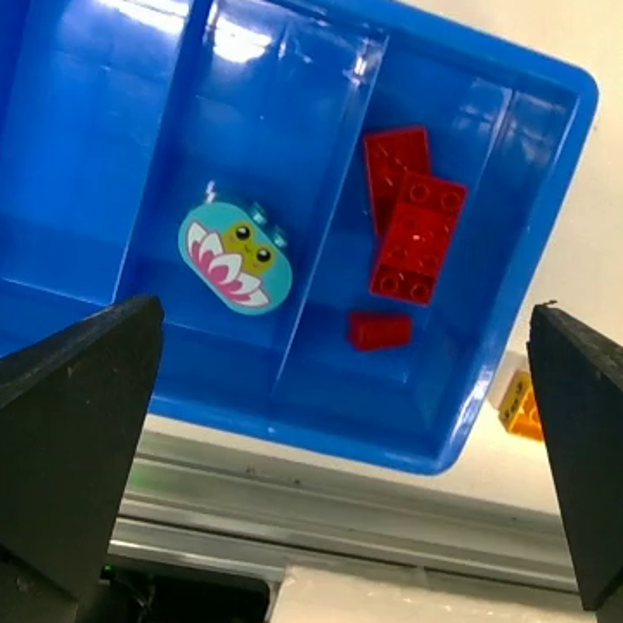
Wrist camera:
Using top-left origin pixel coordinates, which of the red lego near (374, 329) or the red block near (428, 203) has the maximum vertical coordinate?
Options: the red lego | the red block
=> the red lego
Suppose the photo is turned upside down. Does the red lego near (374, 329) end up nearer the top than the red block near (428, 203)?
Options: yes | no
=> yes
